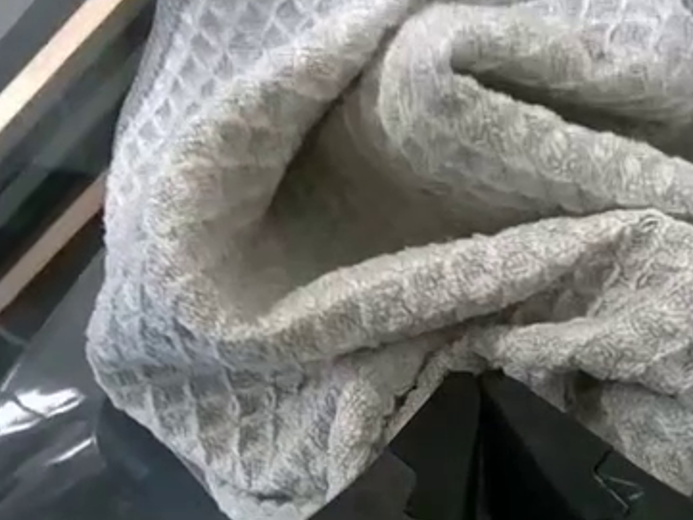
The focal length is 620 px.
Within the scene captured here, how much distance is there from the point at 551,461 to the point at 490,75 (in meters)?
0.06

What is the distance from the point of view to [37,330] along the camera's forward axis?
20.7 cm

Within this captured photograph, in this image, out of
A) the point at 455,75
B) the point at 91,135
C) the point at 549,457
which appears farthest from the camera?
the point at 91,135

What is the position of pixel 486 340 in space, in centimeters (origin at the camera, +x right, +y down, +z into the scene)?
(2.2, 1.3, 9.5)

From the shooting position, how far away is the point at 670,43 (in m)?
0.10

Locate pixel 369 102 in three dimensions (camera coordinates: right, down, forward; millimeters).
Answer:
(4, -24, 97)

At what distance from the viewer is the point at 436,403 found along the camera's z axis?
0.09 meters

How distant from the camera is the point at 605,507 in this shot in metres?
0.06

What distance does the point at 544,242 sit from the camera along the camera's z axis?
90mm

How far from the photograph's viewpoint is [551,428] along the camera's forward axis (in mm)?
77

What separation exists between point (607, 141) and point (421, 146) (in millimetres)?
28

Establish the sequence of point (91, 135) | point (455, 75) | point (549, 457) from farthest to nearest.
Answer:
point (91, 135), point (455, 75), point (549, 457)

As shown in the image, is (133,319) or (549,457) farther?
(133,319)

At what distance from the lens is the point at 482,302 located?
0.09 metres

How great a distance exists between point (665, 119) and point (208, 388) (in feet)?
0.29

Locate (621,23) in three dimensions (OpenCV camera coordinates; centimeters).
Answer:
(4.4, -3.8, 9.6)

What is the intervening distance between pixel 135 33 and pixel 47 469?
0.14 m

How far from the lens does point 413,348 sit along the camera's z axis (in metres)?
0.10

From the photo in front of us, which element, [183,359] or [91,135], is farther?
[91,135]

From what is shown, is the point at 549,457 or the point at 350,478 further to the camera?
the point at 350,478

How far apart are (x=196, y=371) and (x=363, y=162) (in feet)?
0.14

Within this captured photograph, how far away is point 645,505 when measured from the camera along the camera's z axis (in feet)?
0.19
